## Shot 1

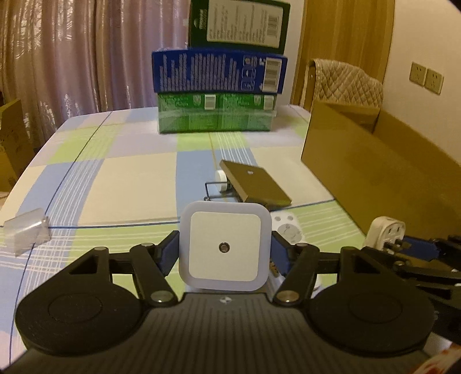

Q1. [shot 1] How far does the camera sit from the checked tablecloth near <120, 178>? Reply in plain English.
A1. 0.331 metres or so.

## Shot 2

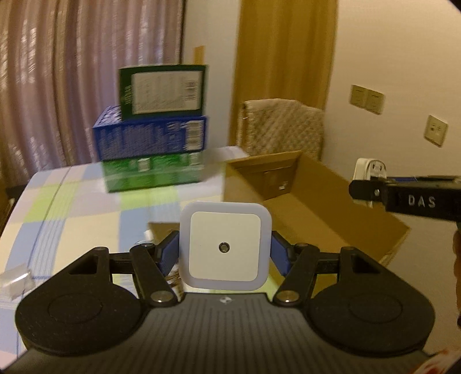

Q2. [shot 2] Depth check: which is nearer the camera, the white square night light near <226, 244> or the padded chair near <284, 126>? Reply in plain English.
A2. The white square night light is closest.

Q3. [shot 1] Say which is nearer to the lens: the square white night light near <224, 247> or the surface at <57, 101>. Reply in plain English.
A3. The square white night light near <224, 247> is nearer.

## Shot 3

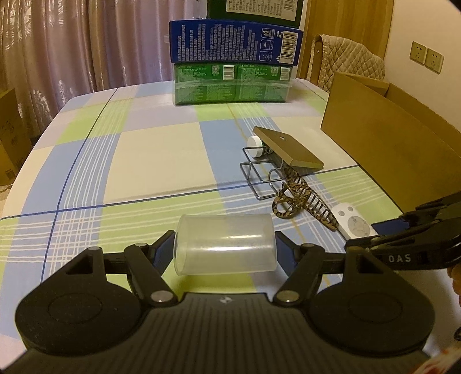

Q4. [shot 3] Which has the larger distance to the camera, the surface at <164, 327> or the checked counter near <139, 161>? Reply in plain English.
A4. I think the checked counter near <139, 161>.

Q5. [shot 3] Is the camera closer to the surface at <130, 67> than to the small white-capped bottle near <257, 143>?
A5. No.

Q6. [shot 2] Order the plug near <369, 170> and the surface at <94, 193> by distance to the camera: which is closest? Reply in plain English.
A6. The closer one is the plug near <369, 170>.

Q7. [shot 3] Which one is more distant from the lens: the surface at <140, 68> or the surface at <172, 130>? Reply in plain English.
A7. The farther one is the surface at <140, 68>.

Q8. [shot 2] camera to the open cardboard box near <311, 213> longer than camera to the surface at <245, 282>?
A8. Yes.

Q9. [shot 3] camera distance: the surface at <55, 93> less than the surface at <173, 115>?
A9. No.

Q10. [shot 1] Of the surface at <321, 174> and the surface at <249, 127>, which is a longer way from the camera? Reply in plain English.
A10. The surface at <249, 127> is deeper.

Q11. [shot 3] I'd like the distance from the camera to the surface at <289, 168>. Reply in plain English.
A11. 0.291 metres.

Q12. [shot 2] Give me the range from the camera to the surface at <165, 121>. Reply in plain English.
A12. Its depth is about 0.474 metres.

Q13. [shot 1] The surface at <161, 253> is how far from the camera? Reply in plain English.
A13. 0.101 metres, roughly.

